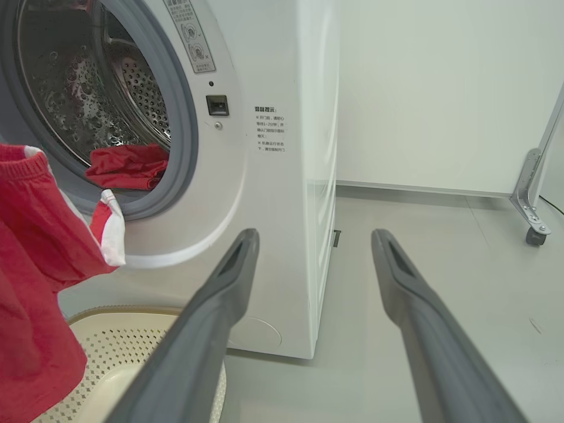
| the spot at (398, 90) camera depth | 29.5 in |
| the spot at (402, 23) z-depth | 25.9 in |
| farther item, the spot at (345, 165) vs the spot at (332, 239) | the spot at (345, 165) |
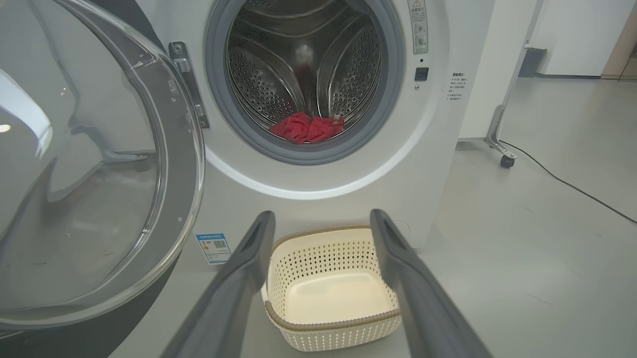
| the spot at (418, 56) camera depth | 15.4 in |
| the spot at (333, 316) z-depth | 20.0 in |
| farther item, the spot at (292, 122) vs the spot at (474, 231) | the spot at (474, 231) |
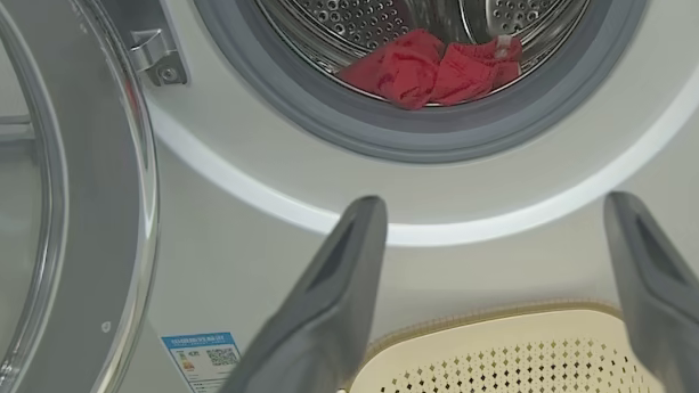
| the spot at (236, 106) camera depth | 17.6 in |
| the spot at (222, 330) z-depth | 22.3 in |
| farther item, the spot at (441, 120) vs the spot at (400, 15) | the spot at (400, 15) |
